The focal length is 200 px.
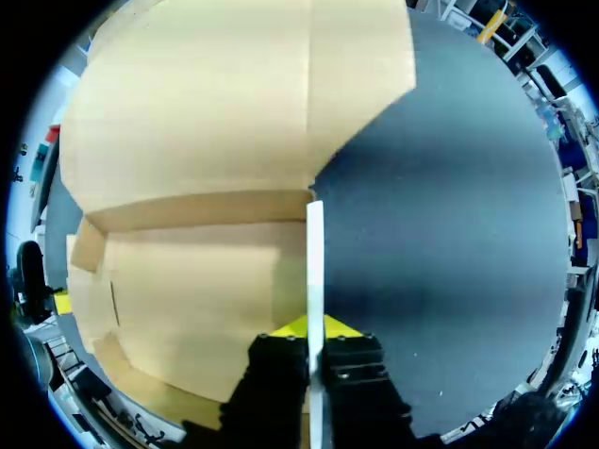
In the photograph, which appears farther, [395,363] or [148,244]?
[148,244]

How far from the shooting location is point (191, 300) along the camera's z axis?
11.1 centimetres

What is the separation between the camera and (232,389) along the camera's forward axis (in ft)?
0.329

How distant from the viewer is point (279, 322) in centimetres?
10.6

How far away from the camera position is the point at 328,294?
106 mm

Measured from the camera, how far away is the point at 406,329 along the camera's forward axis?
10.0 centimetres

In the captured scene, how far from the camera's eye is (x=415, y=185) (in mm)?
111

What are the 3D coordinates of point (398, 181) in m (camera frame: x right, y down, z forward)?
(0.062, -0.028, 0.112)

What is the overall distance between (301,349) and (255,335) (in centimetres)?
5.0

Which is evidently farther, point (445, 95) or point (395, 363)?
point (445, 95)

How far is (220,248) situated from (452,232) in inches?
6.00

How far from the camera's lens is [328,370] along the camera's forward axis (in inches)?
2.33

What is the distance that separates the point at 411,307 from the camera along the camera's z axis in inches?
3.99

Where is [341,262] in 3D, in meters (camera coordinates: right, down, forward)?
(0.024, 0.022, 0.109)

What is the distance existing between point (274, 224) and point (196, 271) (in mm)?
60

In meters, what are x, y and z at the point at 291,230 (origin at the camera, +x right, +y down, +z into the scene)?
(-0.004, 0.003, 0.112)

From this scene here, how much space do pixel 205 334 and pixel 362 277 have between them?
11.0 centimetres

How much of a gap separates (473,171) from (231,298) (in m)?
0.201

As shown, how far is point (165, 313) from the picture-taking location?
112mm

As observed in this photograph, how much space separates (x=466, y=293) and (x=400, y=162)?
10.7 centimetres
